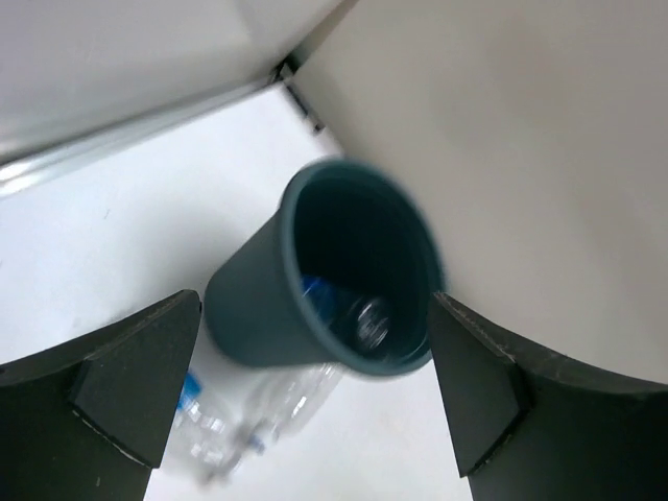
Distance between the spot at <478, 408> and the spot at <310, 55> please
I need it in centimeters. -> ~80 cm
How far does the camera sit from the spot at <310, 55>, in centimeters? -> ~78 cm
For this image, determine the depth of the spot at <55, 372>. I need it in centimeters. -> ~8 cm
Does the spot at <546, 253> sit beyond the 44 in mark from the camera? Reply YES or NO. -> NO
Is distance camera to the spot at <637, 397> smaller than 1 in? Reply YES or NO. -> NO
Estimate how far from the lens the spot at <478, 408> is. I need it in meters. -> ~0.10 m
